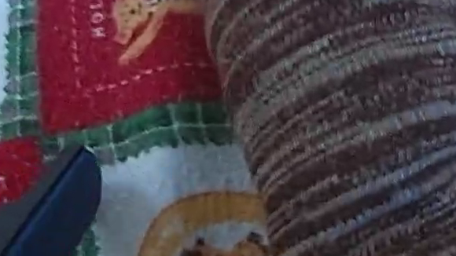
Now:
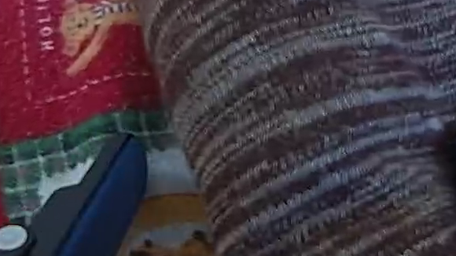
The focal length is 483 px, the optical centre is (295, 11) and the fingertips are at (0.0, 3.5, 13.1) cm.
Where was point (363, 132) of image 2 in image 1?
[436, 146]
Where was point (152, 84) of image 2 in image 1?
[211, 77]
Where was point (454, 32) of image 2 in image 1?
out of view
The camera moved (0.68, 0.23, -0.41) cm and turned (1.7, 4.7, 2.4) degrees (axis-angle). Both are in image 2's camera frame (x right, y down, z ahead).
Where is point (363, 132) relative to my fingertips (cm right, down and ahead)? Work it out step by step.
In image 1: (436, 146)
Lens distortion: too large to triangulate
Depth ≈ 8.0 cm
Right of the camera = (x − centre x) × depth ÷ focal length = (363 − 295) × 8.0 ÷ 483 = 1.1 cm
Down from the camera = (y − centre y) × depth ÷ focal length = (132 − 11) × 8.0 ÷ 483 = 2.0 cm
Offset = (right, down, depth) − fingertips = (1.1, 2.0, 8.0) − (0.0, 3.5, 13.1) = (1.1, -1.5, -5.1) cm
Between the fingers? no
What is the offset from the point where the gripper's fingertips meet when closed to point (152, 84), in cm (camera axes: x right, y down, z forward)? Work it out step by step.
In image 1: (211, 77)
Lens distortion: too large to triangulate
Depth ≈ 12.3 cm
Right of the camera ≈ -3.8 cm
Down from the camera ≈ 1.9 cm
Offset = (right, down, depth) − fingertips = (-3.8, 1.9, 12.3) − (0.0, 3.5, 13.1) = (-3.8, -1.6, -0.8) cm
Between the fingers? maybe
